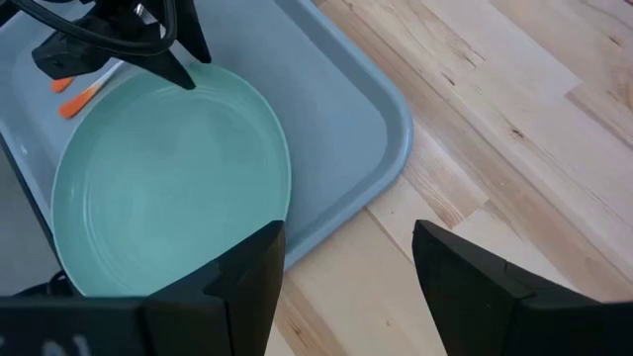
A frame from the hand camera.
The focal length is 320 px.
### distance from camera to the surface at x=522, y=119?
a: 19.1 cm b: 28.8 cm
b: 28.8 cm

### Tell me the distance from the viewpoint to the surface at x=256, y=74.
a: 52.4 cm b: 80.5 cm c: 22.1 cm d: 34.0 cm
d: 34.0 cm

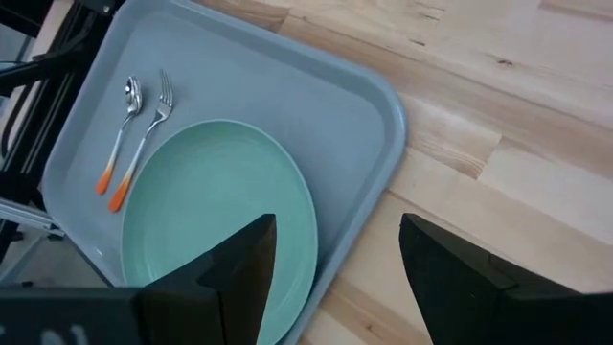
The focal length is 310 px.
### distance from camera to the surface at x=425, y=106?
a: 29.2 cm b: 16.2 cm c: 5.0 cm d: 9.0 cm
a: 29.2 cm

### Tell me the distance from the viewpoint to the surface at x=87, y=267.
a: 87.5 cm b: 20.8 cm c: 42.7 cm d: 179.5 cm
c: 42.7 cm

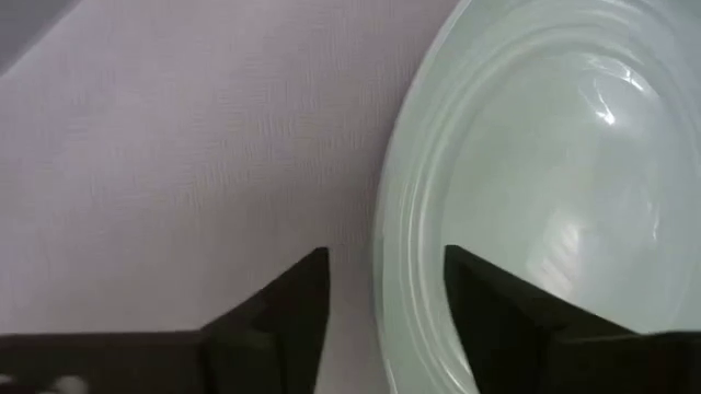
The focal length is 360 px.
### distance from camera to the surface at x=409, y=33?
a: 7.8 cm b: 13.9 cm
b: 13.9 cm

### Tell me the distance from the viewpoint to the surface at x=95, y=20.
a: 10.5 cm b: 17.4 cm
a: 10.5 cm

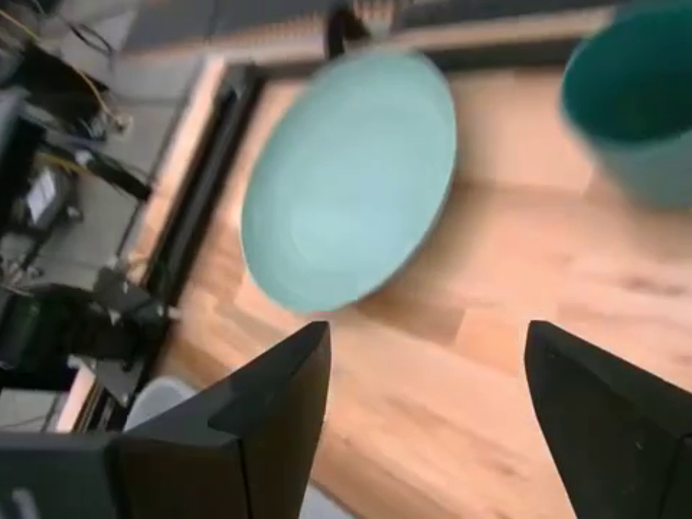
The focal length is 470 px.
### distance from camera to the surface at x=535, y=108?
a: 62.9 cm b: 34.3 cm
b: 34.3 cm

### Tell me the distance from the viewpoint to the surface at x=586, y=251.
a: 6.4 cm b: 13.6 cm c: 29.0 cm
c: 29.0 cm

